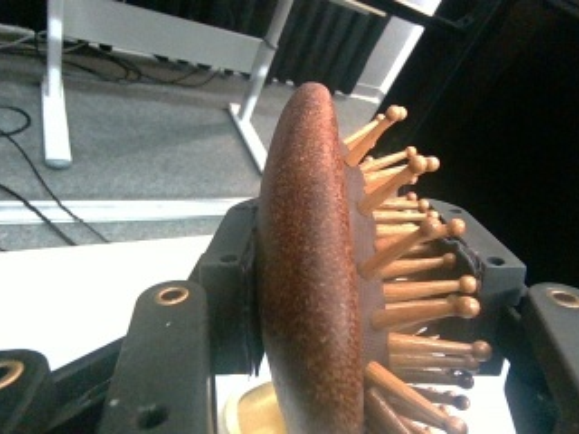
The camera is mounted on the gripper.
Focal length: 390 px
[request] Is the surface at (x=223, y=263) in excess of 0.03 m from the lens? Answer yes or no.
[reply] yes
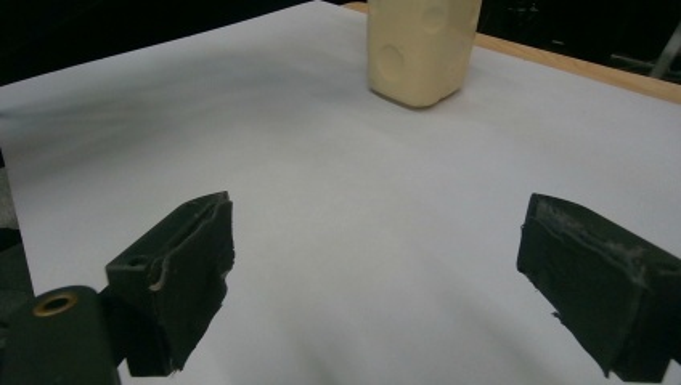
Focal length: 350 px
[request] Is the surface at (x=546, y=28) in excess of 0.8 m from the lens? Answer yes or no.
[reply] yes
